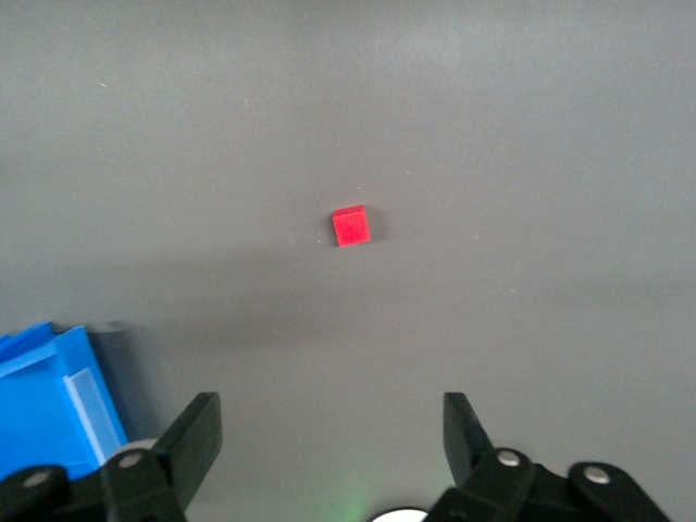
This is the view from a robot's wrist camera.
the red cube real width: 0.036m
the red cube depth estimate: 0.471m
